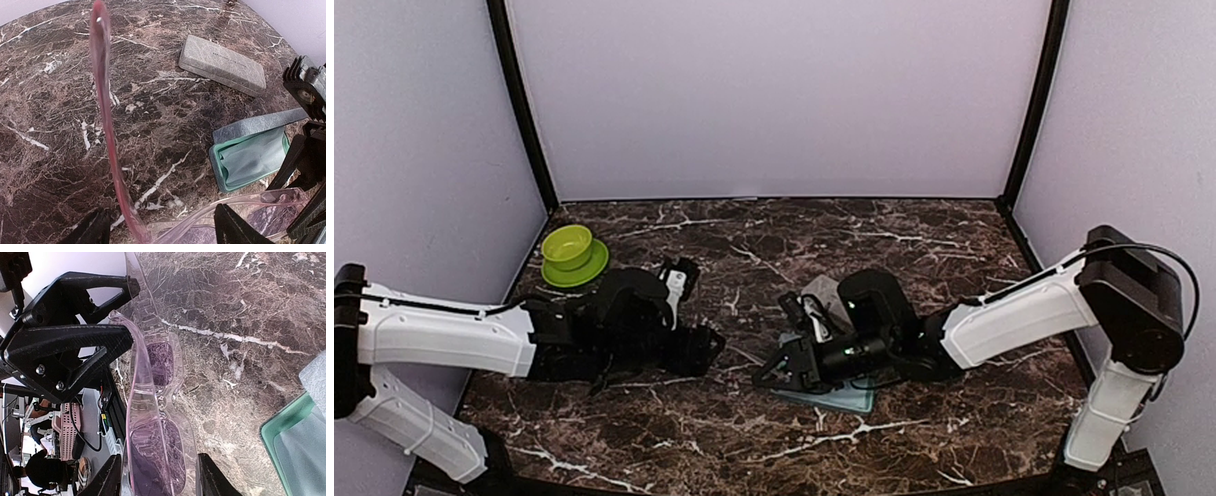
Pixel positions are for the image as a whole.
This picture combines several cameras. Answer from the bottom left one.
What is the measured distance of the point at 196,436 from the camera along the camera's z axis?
0.611 feet

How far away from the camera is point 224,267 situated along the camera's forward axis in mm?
181

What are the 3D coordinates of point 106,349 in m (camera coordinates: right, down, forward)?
(-0.031, -0.015, 0.102)

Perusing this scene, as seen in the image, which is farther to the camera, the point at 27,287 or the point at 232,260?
the point at 27,287

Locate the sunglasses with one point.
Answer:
(152,405)

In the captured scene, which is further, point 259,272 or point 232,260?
point 232,260

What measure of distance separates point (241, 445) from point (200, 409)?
63 mm

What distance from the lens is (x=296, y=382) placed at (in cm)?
10.8

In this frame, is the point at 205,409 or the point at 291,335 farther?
the point at 205,409

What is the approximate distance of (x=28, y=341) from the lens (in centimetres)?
8.3

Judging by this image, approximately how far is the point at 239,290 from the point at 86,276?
0.514ft

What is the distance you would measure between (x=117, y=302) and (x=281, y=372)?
0.159 m

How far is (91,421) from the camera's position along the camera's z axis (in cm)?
54.3

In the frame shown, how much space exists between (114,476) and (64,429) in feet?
2.244

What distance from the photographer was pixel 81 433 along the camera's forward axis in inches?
24.96

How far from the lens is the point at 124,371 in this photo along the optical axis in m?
0.374

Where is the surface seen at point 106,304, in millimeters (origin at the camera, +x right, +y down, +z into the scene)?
(-50, -68, 155)

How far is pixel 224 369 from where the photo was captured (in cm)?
17.0

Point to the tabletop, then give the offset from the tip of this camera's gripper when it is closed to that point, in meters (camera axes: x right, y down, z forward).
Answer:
[254, 328], offset (0.091, -0.095, 0.053)
